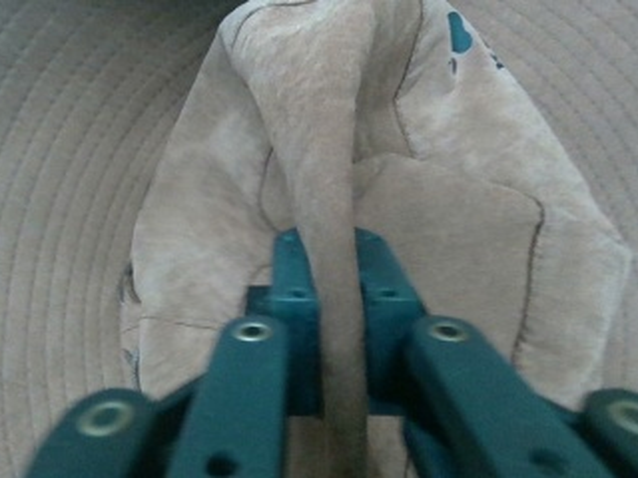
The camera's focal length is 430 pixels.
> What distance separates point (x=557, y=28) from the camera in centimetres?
18.0 cm
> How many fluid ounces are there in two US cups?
There are 16 US fluid ounces in two US cups.
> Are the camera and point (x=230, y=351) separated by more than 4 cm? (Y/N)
Y
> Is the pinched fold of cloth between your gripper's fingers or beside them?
Between
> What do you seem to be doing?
Gripping or lifting soft fabric
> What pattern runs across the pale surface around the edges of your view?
It has curved, roughly parallel rows of stitching.
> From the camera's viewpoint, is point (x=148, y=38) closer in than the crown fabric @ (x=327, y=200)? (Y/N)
N
